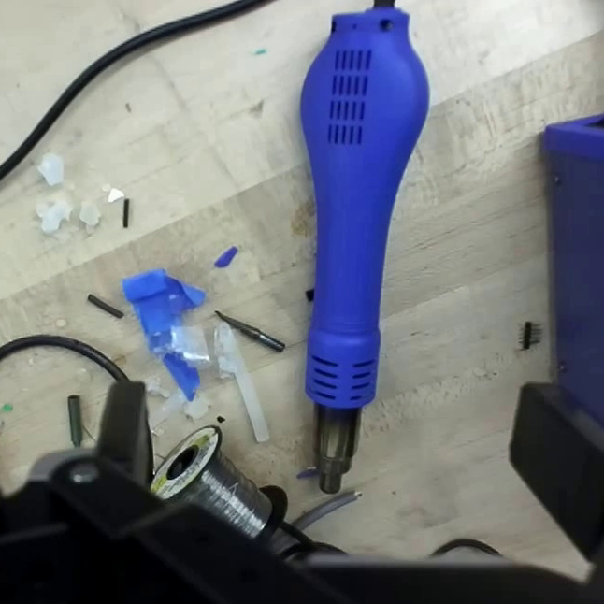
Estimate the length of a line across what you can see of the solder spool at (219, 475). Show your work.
True size ≈ 6.9 cm
Opposite edges: (170, 454), (286, 504)
Apparent size = sqrt((286 - 170)^2 + (504 - 454)^2) = 126 px
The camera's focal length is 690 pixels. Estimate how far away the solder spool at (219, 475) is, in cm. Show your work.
Depth = focal length * true size / apparent size = 690 * 6.9 / 126 = 37.8 cm
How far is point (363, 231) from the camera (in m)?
0.312
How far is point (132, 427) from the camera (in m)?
0.133
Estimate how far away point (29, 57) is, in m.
0.321
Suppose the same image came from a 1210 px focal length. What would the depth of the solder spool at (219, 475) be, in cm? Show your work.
Depth = focal length * true size / apparent size = 1210 * 6.9 / 126 = 66.3 cm
